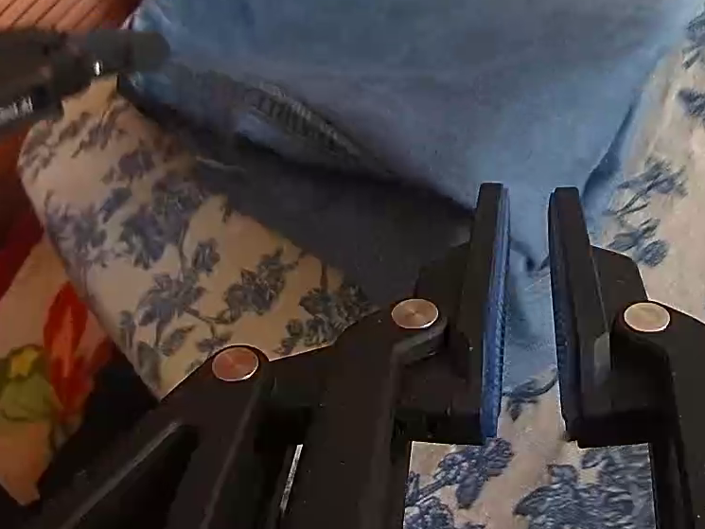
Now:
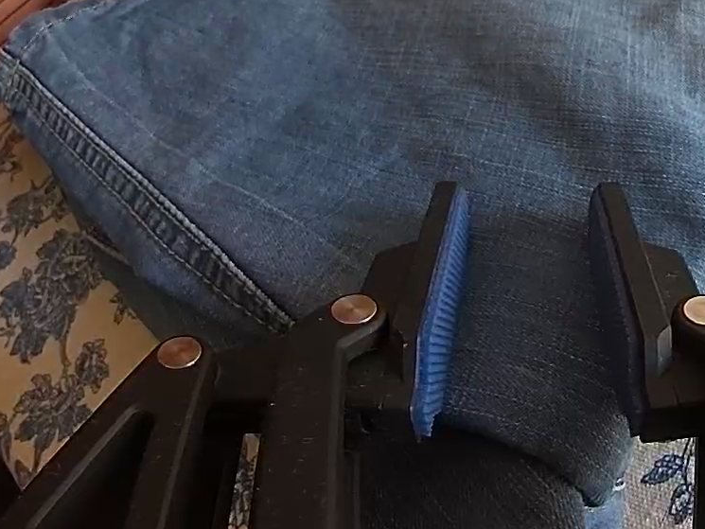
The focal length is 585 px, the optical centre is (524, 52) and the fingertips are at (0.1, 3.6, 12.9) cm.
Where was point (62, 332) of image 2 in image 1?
[179, 239]
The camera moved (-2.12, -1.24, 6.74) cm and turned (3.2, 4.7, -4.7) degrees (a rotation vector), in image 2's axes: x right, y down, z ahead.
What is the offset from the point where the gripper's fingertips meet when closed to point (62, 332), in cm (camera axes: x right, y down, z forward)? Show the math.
Same point in image 1: (179, 239)
Lens distortion: too large to triangulate
Depth by eye ≈ 13.2 cm
Right of the camera ≈ -15.4 cm
Down from the camera ≈ 9.4 cm
Offset = (right, down, depth) - fingertips = (-15.4, 9.4, 13.2) - (0.1, 3.6, 12.9) = (-15.5, 5.8, 0.3) cm
Between the fingers? no
